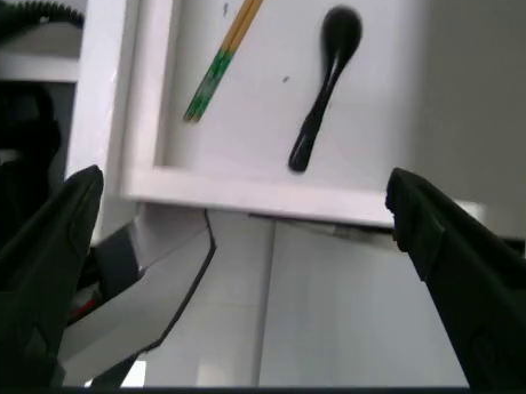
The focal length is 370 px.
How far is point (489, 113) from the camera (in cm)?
35.1
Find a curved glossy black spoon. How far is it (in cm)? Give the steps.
Location: (341, 26)
Opposite edges: (307, 167), (347, 8)
Size in pixels = sqrt((347 - 307)^2 + (167 - 8)^2) = 164 px
Physical size ≈ 15.4 cm
Depth = focal length * physical size / size in pixels = 370 * 15.4 / 164 = 34.7 cm
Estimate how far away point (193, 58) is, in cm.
35.1
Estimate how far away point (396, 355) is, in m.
0.270
